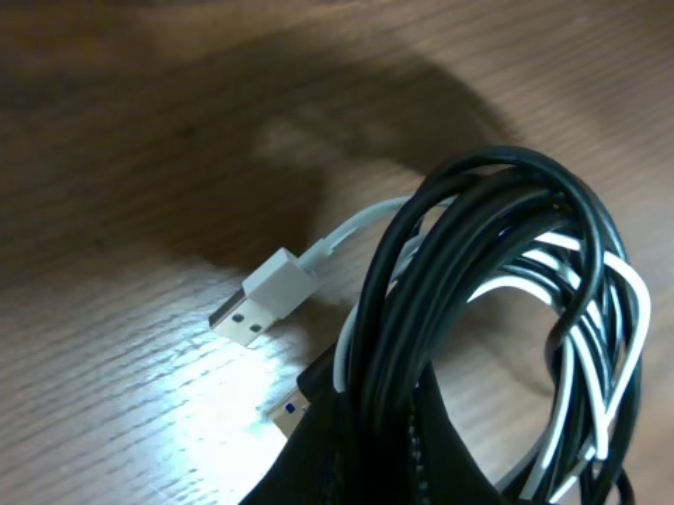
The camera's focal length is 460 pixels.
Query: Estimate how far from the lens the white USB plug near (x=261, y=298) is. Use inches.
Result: About 4.9 inches.
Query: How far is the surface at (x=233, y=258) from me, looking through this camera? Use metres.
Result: The camera is 0.138 metres from the surface at (x=233, y=258).
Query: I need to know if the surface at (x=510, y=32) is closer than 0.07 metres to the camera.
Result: no
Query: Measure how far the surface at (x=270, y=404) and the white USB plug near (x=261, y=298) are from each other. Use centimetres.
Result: Roughly 4.4 centimetres in a straight line.
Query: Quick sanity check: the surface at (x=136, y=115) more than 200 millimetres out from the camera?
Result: no
